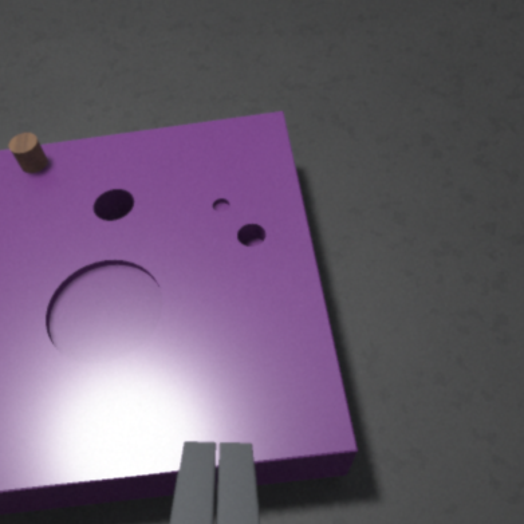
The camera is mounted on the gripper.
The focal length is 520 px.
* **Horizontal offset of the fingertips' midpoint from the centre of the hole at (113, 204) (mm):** 136 mm
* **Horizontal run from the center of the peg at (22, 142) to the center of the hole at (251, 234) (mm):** 115 mm
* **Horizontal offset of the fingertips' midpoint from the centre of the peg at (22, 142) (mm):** 182 mm
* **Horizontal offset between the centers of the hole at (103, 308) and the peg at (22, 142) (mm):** 94 mm
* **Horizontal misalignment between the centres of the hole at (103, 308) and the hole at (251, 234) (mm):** 67 mm
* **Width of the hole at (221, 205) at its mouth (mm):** 8 mm
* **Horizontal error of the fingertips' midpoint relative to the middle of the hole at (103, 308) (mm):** 88 mm
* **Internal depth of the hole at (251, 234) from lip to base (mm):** 10 mm
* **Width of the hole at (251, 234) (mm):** 12 mm
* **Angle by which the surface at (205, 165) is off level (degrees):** 0 deg
